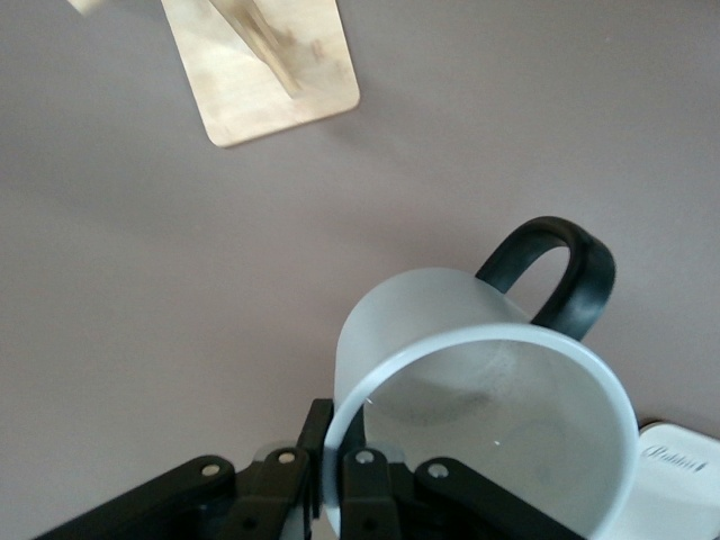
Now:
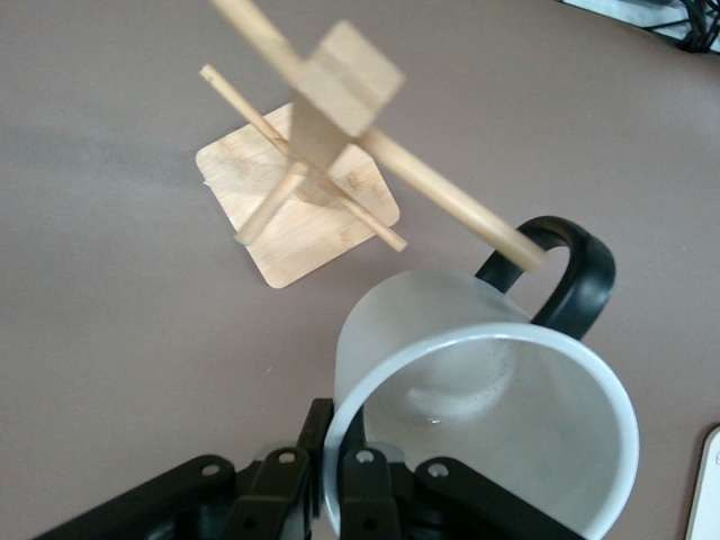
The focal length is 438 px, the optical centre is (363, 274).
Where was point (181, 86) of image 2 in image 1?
out of view
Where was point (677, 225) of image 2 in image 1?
[680, 194]
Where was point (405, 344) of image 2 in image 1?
moved
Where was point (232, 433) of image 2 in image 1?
[150, 279]
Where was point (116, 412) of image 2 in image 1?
[47, 227]
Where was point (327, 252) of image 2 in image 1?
[275, 120]
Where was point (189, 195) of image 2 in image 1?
[148, 25]
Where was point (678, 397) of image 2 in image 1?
[622, 381]
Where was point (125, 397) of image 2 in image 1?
[57, 215]
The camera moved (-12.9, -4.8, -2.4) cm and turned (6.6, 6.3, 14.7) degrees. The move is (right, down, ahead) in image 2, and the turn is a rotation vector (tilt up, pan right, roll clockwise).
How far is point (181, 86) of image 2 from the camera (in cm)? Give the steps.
Same point in image 1: out of view, so can't triangulate
Depth ≈ 43.1 cm
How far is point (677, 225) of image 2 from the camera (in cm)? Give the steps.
Same point in image 1: (680, 194)
Lens distortion: small
With the camera's turn undone = (680, 194) rotated by (-6.6, -6.3, -14.7) degrees = (585, 183)
Disparity in x = 585 - 677 = -92 px
Pixels from centre = 585 - 363 = 222 px
Depth = (focal length * move right - pixels from centre * move ahead) / disparity = (438 * (-12.9) - 222 * (-2.4)) / (-92) = (-5650.2 - (-532.8)) / (-92) = -5117.4 / (-92) = 55.6 cm
